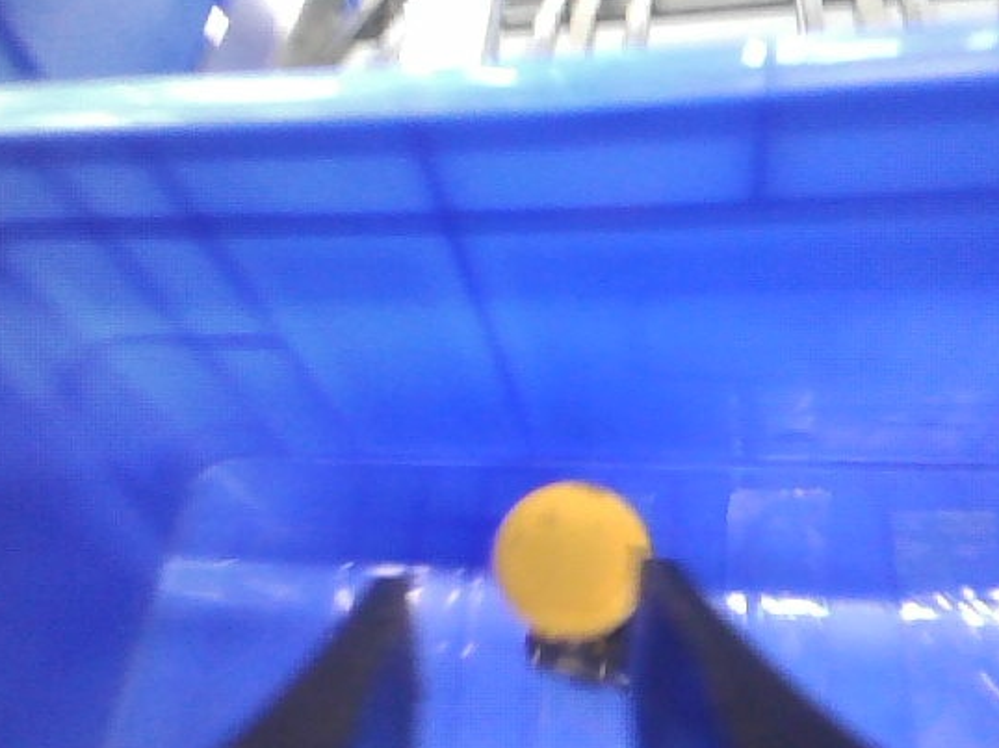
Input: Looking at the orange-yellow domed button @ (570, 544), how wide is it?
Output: The orange-yellow domed button @ (570, 544): about 0.036 meters.
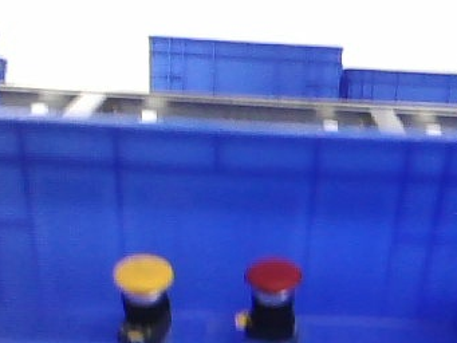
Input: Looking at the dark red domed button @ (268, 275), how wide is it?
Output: The dark red domed button @ (268, 275): about 0.036 meters.
